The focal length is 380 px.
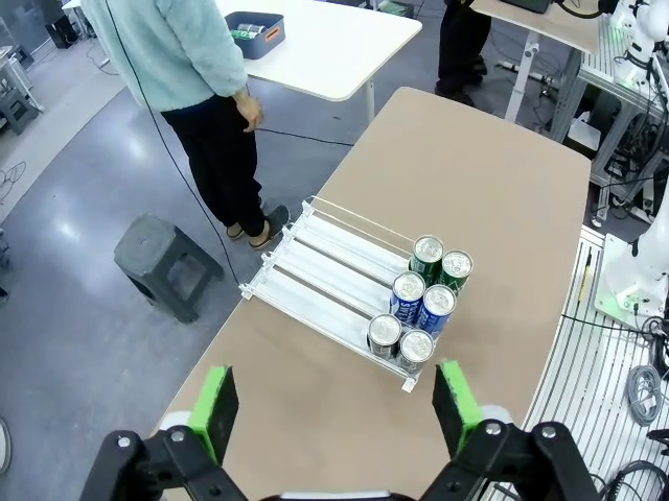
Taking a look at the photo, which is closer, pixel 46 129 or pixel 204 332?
pixel 204 332

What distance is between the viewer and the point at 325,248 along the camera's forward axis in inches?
30.68

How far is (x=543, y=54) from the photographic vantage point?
2.548 metres

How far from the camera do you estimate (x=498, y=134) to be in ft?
2.989

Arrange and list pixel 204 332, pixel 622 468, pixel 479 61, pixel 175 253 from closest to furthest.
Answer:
pixel 622 468 < pixel 175 253 < pixel 204 332 < pixel 479 61

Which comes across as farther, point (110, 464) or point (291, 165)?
point (291, 165)

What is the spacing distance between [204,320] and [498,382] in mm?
1413

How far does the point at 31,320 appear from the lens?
174.2 centimetres

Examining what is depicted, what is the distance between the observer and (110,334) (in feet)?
5.528

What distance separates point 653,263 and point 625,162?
1433 mm

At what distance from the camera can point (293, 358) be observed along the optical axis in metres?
0.681

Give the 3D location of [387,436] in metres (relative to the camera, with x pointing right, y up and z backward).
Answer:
(0.089, -0.319, -0.600)

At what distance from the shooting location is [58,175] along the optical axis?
92.95 inches

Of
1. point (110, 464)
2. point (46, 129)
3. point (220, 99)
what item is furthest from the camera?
point (46, 129)

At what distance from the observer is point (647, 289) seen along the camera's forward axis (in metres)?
0.696

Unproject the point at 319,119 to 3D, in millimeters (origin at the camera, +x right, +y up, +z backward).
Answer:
(-107, 857, -2303)

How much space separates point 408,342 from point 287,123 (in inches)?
80.54

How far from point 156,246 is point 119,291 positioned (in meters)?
0.641

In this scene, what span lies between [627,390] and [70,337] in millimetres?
2402

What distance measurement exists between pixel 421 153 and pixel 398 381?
1.784 feet

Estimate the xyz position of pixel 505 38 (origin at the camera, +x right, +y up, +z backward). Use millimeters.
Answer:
(1503, 1919, -2732)

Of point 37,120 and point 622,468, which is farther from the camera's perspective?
point 37,120

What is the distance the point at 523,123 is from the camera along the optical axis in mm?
2152
